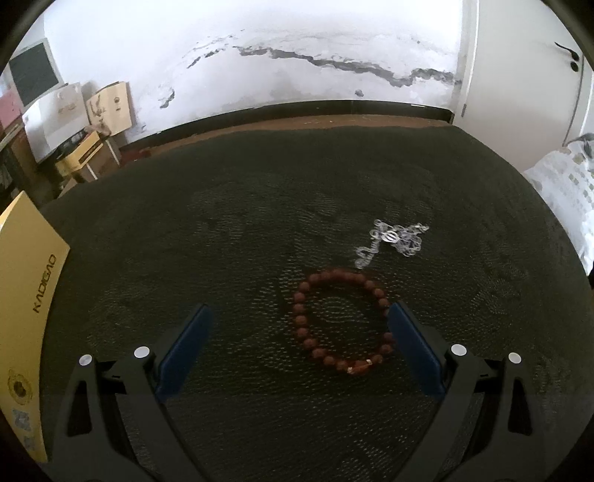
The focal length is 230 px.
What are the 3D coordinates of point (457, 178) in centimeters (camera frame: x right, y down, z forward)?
(18.2, -7.0, 20.5)

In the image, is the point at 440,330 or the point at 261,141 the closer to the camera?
the point at 440,330

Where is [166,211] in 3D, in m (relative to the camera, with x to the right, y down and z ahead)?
(-0.132, -0.029, 0.200)

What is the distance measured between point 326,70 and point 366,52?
284 millimetres

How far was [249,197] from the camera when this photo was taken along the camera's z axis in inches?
7.90

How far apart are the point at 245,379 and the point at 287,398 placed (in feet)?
0.086

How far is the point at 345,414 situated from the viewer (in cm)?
9.4

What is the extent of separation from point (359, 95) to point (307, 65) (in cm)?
38.7

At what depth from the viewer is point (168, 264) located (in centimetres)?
16.2

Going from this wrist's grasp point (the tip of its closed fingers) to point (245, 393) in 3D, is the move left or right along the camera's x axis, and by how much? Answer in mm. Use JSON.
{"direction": "left", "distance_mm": 29}

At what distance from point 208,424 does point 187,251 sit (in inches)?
5.08

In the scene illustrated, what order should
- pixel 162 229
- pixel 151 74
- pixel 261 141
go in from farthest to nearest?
pixel 151 74
pixel 261 141
pixel 162 229

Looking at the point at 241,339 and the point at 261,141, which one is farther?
the point at 261,141

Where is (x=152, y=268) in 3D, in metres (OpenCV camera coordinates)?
(-0.120, 0.023, 0.160)

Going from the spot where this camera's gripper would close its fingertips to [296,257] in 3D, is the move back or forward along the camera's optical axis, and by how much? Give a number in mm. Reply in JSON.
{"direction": "forward", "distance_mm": 28}

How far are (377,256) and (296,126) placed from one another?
4.084ft

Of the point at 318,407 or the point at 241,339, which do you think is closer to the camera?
the point at 318,407

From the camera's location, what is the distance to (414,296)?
13.3 cm

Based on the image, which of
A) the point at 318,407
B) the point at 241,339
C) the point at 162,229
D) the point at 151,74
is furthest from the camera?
the point at 151,74

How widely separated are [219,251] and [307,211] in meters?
0.077

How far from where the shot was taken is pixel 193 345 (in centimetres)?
8.3

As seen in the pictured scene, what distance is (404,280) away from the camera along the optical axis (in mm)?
141

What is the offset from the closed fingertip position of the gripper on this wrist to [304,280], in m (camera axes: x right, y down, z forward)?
(0.005, -0.009, 0.017)

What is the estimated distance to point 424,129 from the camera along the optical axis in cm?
28.2

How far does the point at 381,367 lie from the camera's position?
0.109 metres

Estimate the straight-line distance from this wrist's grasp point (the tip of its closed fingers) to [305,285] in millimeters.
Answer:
12

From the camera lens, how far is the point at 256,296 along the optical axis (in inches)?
5.60
